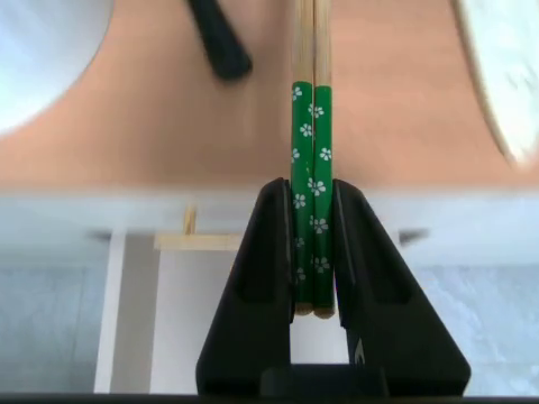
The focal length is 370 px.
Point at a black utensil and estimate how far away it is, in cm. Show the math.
Location: (216, 40)
Endpoints: (203, 44), (234, 32)
Size in the image = sqrt((234 - 203)^2 + (44 - 32)^2) = 33 px
Real size: about 1.8 cm
Depth = focal length * real size / size in the image = 370 * 1.8 / 33 = 20.2 cm
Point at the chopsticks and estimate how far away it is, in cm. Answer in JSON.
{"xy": [313, 134], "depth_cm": 15.0}
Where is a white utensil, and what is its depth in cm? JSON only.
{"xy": [509, 77], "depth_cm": 19.8}
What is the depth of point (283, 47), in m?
0.216
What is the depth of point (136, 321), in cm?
47.4
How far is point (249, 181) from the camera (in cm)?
19.2
